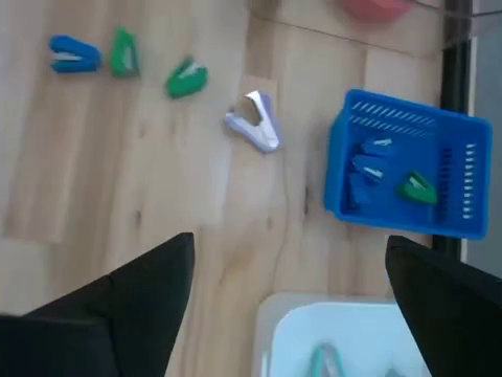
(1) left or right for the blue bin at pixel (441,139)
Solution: right
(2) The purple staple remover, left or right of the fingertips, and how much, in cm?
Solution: 0.9 centimeters left
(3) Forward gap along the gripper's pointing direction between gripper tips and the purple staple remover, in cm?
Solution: approximately 21.9 centimeters
